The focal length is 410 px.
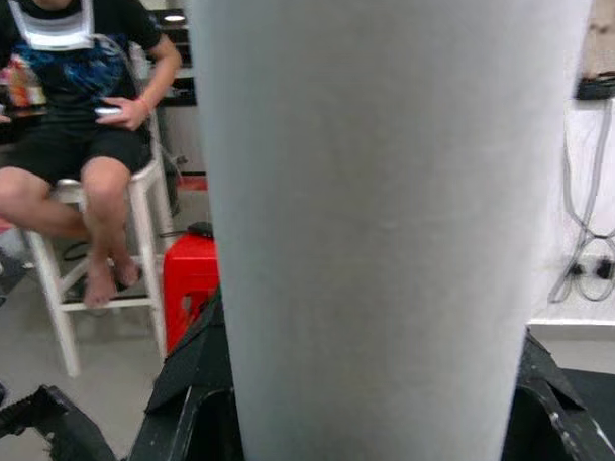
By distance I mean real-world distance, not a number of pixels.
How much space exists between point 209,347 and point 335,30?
0.053 meters

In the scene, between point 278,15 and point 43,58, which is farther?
point 43,58

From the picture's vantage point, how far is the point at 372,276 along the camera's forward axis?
1.88 inches

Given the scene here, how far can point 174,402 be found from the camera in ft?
0.204

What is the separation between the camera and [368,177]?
0.043m

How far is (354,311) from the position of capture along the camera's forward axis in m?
0.050

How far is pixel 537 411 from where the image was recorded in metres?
0.063

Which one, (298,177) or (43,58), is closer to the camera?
(298,177)

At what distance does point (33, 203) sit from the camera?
106.1 cm

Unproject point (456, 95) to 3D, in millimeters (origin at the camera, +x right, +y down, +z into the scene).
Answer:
(15, -14, 40)

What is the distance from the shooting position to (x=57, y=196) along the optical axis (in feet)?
3.651

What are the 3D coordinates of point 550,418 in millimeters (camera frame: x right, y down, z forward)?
(36, 28, 61)

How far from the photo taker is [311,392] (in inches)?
2.12

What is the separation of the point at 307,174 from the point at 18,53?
1352 millimetres

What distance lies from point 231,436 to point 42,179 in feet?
4.097

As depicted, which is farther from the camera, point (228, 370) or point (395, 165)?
point (228, 370)

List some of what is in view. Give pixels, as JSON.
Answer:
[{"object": "red box", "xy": [189, 279]}, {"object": "person", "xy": [78, 98]}]
